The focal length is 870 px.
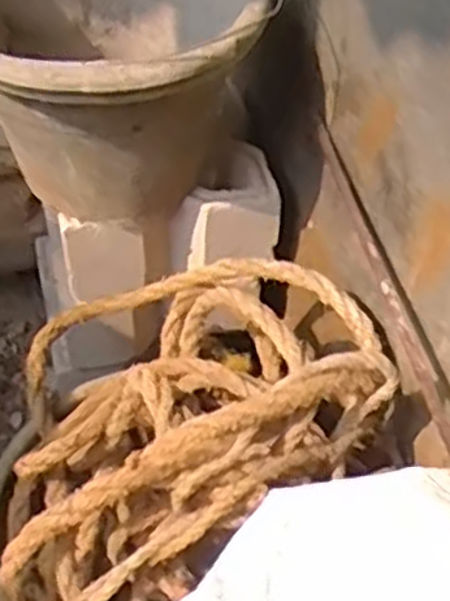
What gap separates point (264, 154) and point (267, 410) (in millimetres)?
367

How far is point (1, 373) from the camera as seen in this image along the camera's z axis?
3.368 feet

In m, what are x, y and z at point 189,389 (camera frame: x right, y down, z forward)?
(-0.029, 0.072, 0.711)

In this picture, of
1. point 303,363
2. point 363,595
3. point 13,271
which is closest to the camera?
point 363,595

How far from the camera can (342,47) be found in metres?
0.681

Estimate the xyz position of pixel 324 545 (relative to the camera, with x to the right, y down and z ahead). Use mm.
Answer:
(55, 135, 483)

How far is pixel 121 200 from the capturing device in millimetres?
754

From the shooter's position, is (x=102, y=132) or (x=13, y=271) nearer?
(x=102, y=132)

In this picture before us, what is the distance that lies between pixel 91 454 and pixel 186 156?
0.879ft

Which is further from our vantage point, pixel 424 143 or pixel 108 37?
pixel 108 37

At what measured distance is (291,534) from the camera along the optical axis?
488mm

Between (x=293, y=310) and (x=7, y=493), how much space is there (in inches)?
13.71

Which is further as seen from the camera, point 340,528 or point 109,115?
point 109,115

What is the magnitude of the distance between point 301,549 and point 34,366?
0.316 meters

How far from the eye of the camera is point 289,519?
49.2 cm

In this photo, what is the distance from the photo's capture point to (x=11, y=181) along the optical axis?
101.0 centimetres

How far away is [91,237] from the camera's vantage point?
775mm

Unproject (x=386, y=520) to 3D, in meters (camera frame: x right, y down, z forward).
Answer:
(0.091, 0.124, 0.493)

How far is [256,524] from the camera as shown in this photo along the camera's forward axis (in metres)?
0.492

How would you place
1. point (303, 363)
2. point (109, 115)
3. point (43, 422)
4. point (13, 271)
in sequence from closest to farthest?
point (303, 363), point (109, 115), point (43, 422), point (13, 271)

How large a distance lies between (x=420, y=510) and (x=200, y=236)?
1.235 ft

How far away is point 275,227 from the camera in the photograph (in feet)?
2.640

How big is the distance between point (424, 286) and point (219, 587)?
0.898 feet
